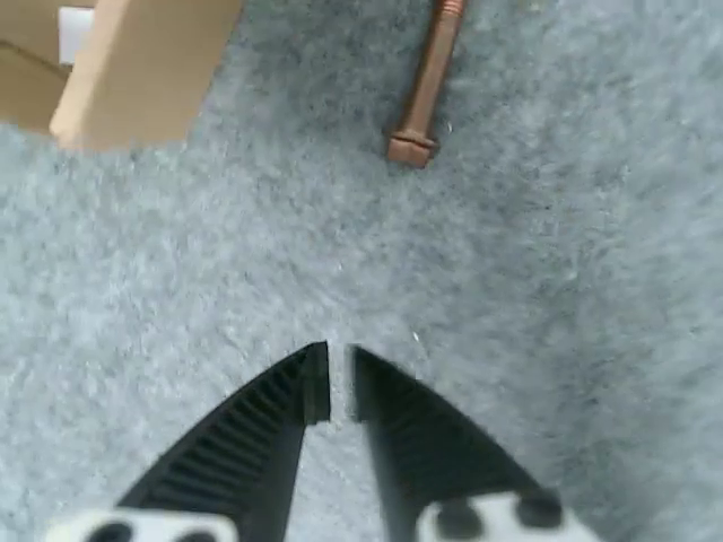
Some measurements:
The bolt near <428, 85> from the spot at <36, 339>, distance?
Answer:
Roughly 0.186 m in a straight line.
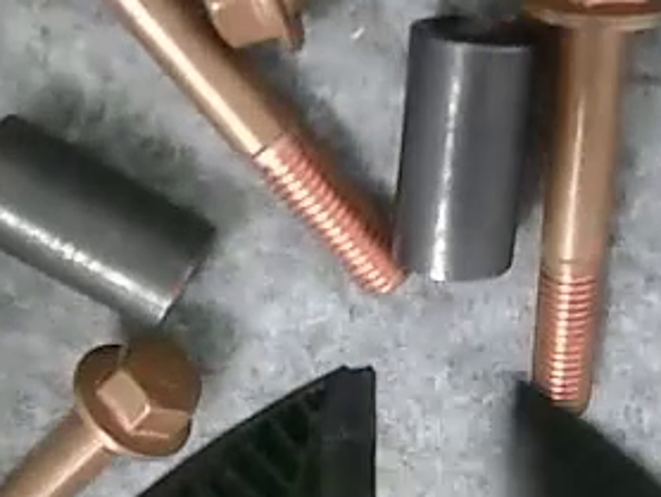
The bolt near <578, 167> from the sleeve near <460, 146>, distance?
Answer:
Roughly 0.018 m in a straight line.
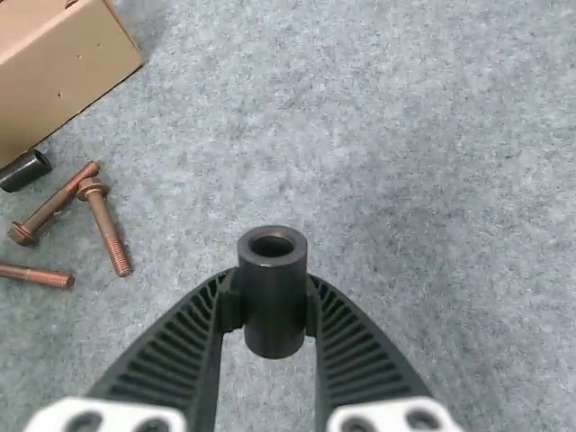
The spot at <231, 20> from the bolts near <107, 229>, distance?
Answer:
Roughly 0.198 m in a straight line.
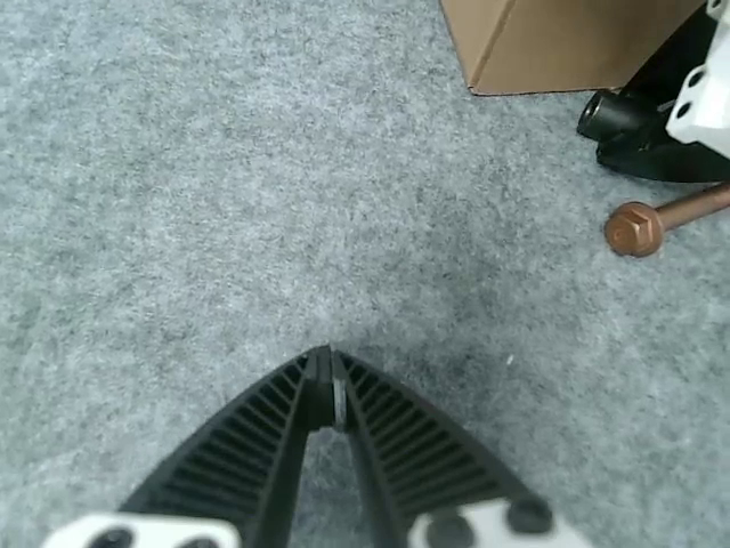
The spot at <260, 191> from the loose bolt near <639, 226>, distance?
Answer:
Roughly 0.135 m in a straight line.
